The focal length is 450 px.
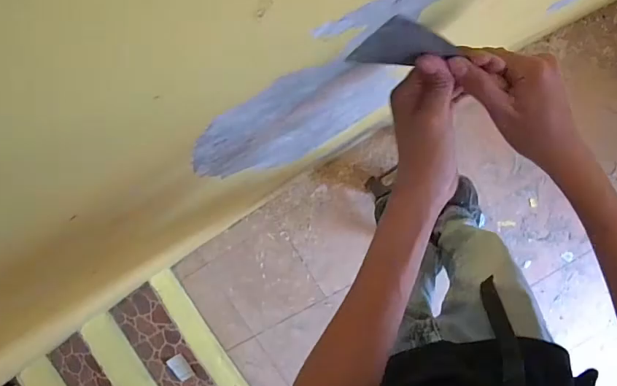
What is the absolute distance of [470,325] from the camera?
528 mm

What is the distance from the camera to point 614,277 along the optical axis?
12.03 inches

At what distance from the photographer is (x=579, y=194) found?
0.30 metres

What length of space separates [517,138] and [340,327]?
0.21 meters

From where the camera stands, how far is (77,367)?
1.67 metres

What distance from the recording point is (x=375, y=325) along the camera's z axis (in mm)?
346

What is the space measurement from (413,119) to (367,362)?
0.653 ft

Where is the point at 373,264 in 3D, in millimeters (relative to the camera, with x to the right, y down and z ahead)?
(51, 56, 349)

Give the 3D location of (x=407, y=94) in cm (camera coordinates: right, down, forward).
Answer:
(7.5, -7.8, 33.7)

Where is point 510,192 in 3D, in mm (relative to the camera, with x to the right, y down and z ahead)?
(825, -16, 1708)

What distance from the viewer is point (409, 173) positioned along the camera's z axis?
337 mm

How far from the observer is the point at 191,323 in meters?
1.99

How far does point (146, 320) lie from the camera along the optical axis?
1828 mm

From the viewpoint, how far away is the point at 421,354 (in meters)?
0.50
